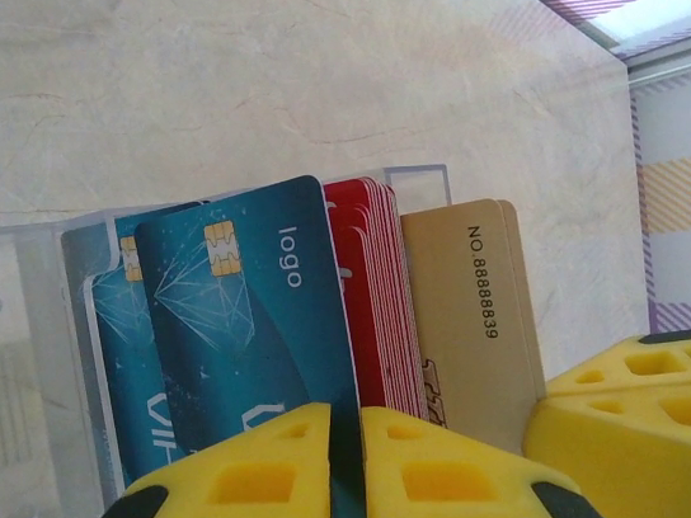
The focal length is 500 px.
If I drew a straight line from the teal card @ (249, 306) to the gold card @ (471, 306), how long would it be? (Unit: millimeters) 47 mm.
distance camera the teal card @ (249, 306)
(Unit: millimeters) 98 mm.
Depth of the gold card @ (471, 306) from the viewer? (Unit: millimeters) 109 mm.
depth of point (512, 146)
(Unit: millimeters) 366 mm.
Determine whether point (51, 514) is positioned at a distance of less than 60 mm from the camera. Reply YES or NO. NO.
